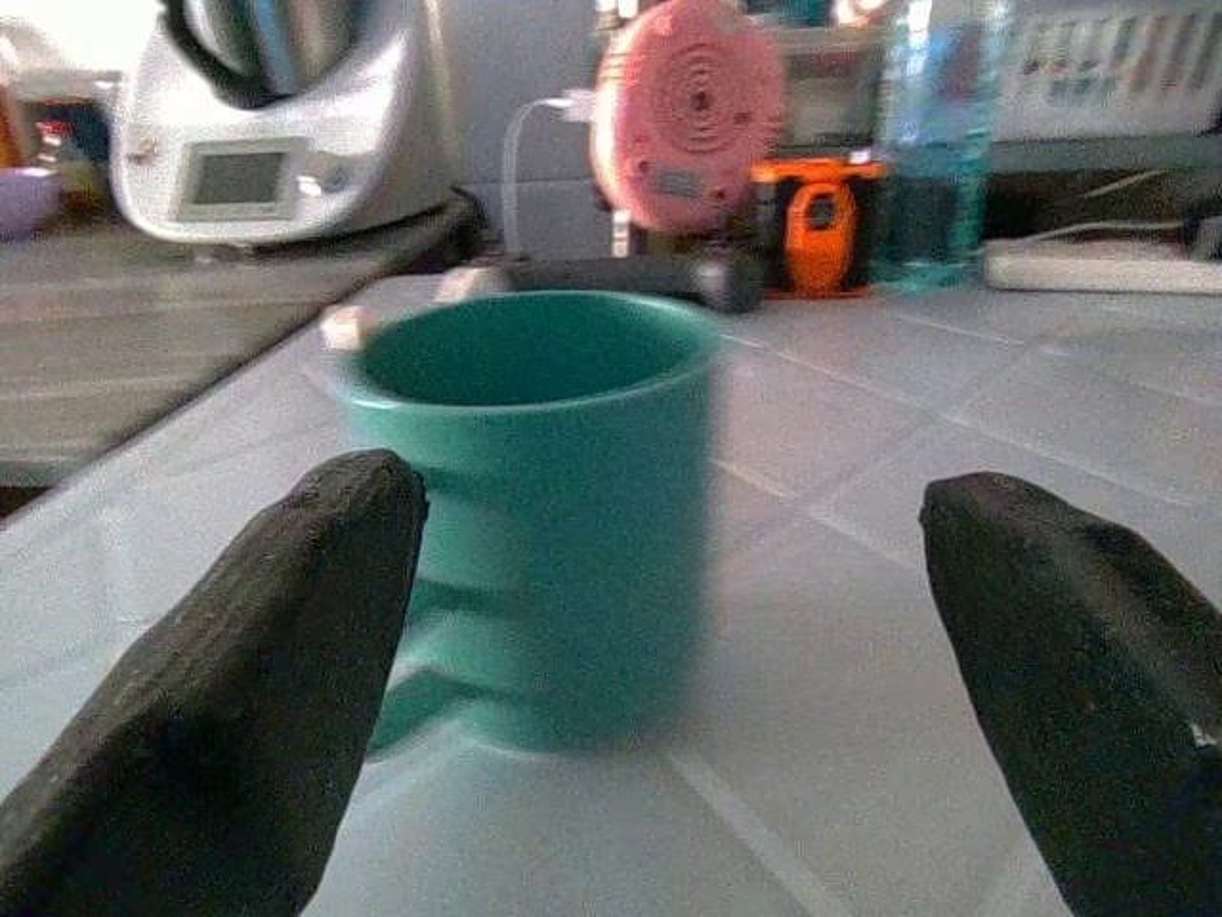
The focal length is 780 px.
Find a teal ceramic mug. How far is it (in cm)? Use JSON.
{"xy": [548, 415], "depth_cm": 13.4}
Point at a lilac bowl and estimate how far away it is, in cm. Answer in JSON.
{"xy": [31, 199], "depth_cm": 88.2}
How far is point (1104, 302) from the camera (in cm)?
49.3
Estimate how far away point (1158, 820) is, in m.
0.060
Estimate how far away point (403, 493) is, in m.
0.092
